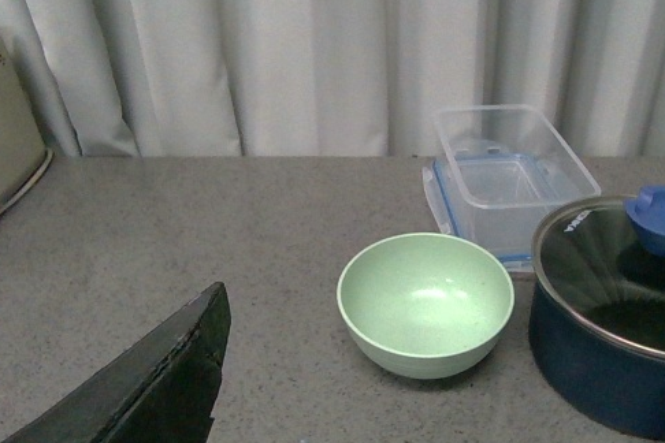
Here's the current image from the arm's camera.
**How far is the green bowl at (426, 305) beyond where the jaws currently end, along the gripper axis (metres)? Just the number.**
0.270

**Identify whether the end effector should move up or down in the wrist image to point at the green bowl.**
down

